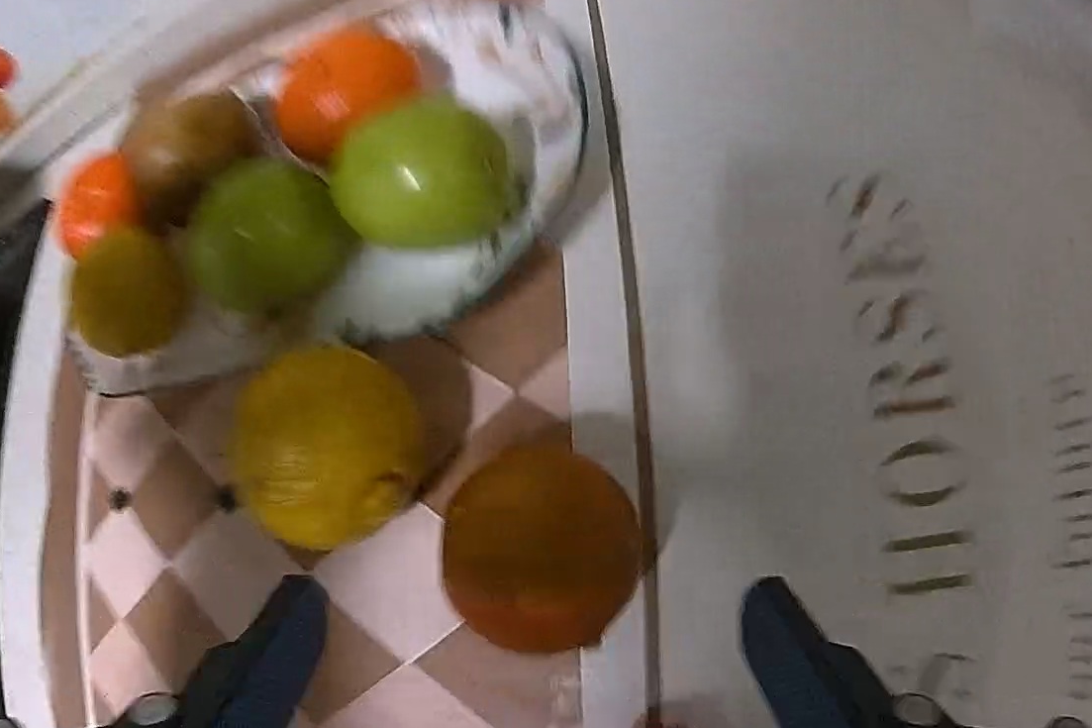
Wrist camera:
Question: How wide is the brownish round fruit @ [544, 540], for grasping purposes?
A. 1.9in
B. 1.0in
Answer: A. 1.9in

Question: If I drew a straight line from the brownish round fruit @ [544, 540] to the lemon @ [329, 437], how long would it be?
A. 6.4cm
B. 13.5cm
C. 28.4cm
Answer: A. 6.4cm

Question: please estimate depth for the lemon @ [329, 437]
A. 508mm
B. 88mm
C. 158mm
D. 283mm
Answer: C. 158mm

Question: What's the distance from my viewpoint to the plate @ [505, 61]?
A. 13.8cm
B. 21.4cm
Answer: B. 21.4cm

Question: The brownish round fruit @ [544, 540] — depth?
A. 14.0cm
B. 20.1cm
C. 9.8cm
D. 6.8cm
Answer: A. 14.0cm

